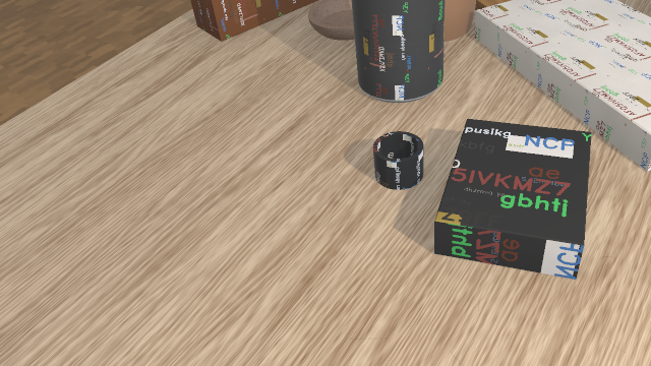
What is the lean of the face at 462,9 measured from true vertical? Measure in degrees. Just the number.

3

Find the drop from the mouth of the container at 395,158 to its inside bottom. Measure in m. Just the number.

0.019

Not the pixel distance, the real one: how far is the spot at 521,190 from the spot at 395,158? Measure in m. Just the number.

0.095

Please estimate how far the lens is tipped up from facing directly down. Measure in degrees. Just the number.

50

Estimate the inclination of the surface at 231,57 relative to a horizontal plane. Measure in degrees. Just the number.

0

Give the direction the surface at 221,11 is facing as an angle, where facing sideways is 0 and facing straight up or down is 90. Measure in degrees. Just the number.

0

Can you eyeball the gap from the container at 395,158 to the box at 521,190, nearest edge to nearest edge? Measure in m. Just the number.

0.021

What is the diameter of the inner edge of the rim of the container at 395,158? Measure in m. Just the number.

0.026

